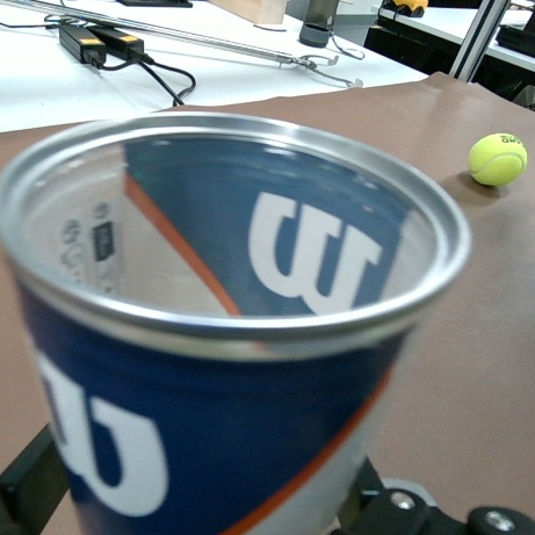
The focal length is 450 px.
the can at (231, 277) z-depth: 15.1 centimetres.
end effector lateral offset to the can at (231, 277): Right by 1.1 centimetres.
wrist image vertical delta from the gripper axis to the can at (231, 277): Up by 6.5 centimetres.
